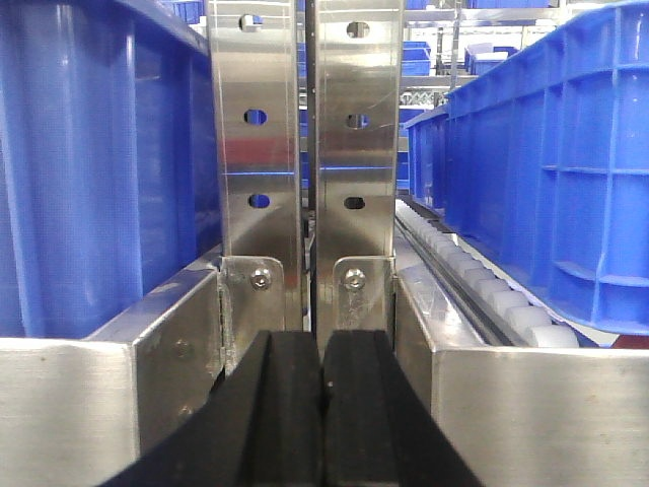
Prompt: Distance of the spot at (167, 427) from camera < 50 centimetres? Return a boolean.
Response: true

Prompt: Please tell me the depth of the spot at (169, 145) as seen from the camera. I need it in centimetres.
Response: around 30.4 centimetres

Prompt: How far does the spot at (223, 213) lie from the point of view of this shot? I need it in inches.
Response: around 11.4 inches

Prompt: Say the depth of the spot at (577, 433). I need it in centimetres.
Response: around 18.6 centimetres

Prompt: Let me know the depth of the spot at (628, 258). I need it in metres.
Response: around 0.244 metres

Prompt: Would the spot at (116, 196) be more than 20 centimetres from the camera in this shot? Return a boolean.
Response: true

